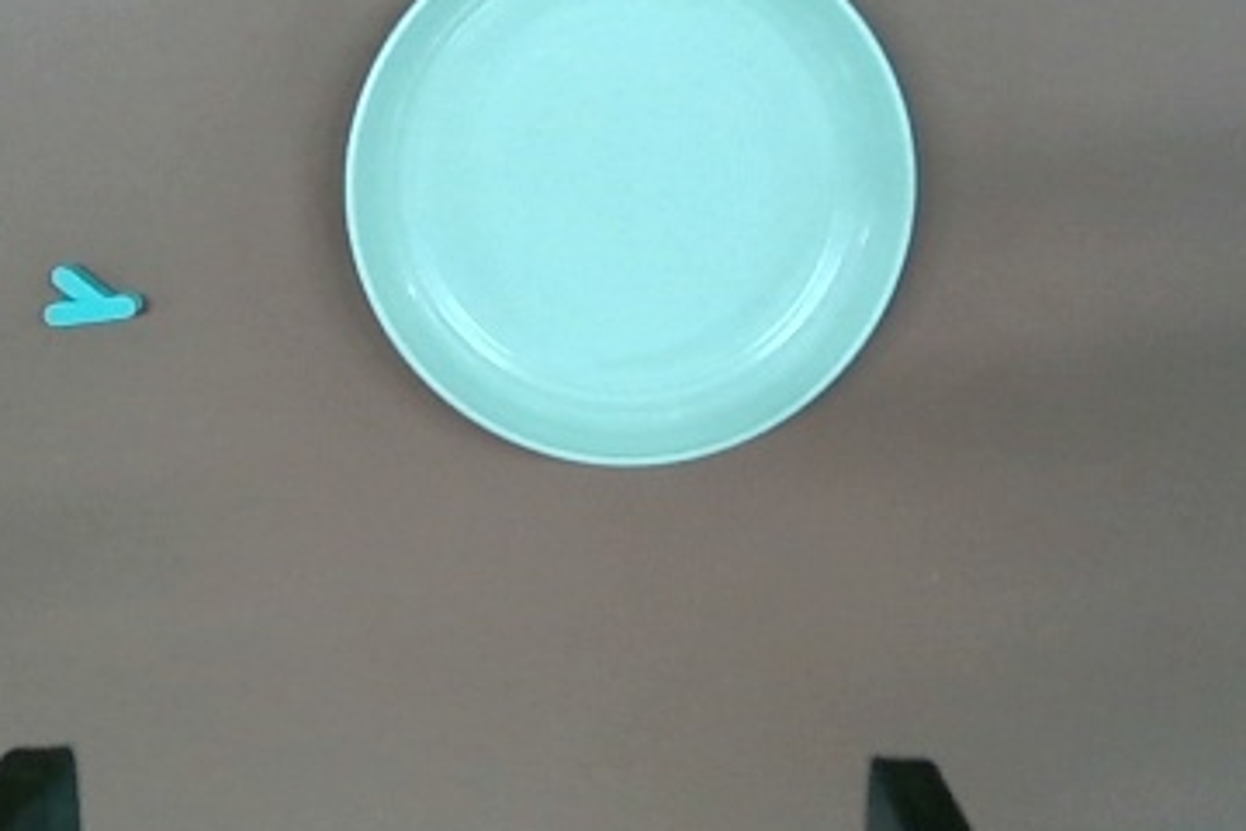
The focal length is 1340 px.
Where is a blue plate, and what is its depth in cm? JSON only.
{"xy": [638, 171], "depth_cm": 48.6}
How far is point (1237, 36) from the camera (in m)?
0.477
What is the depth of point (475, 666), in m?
0.543
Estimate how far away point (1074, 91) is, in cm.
48.2
